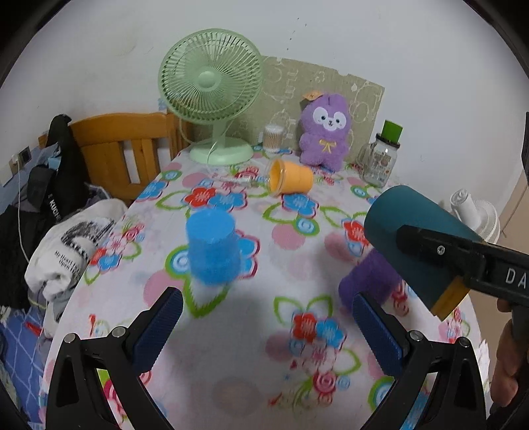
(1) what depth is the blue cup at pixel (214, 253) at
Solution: 8.0in
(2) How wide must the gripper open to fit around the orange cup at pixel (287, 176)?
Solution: 2.4in
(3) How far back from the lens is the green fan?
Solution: 11.5in
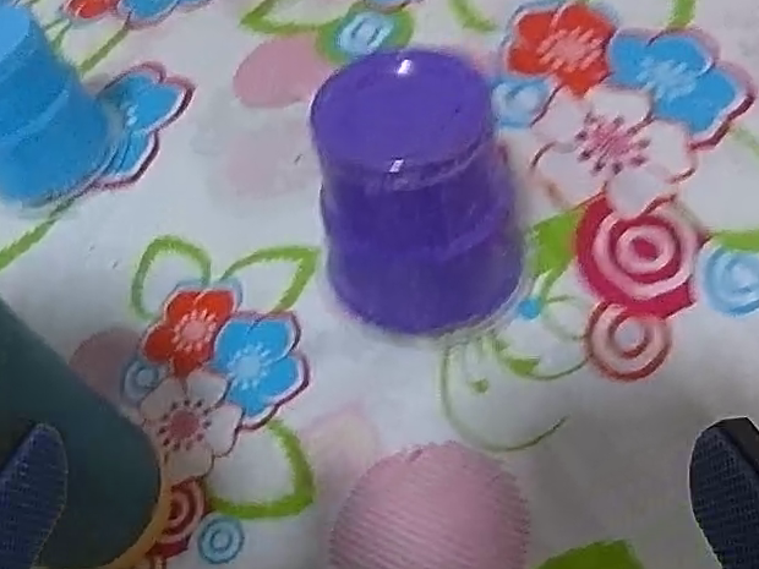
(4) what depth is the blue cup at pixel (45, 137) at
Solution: 12.3in
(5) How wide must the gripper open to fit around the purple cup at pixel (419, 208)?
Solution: 2.3in
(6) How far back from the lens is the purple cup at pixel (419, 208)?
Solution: 8.3in
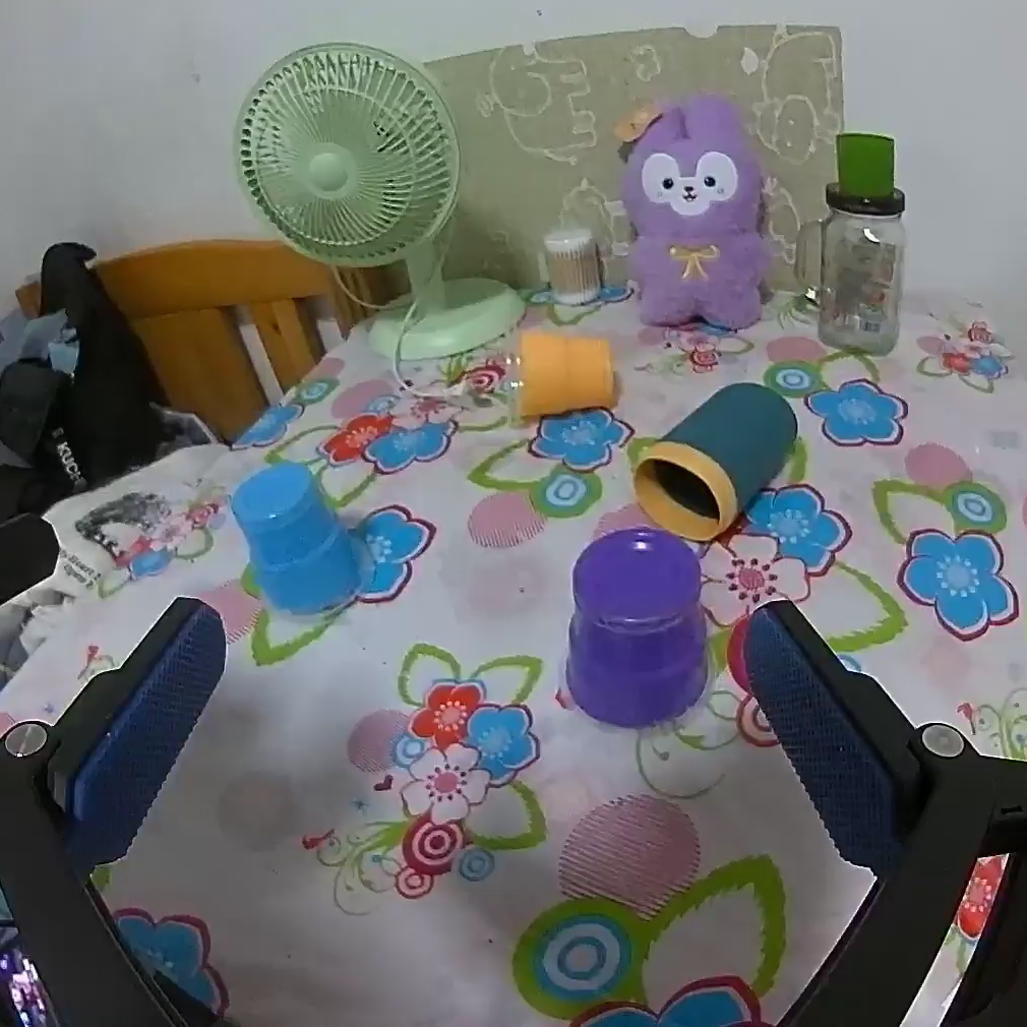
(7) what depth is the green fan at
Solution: 19.1in
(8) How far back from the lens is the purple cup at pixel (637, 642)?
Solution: 9.3in
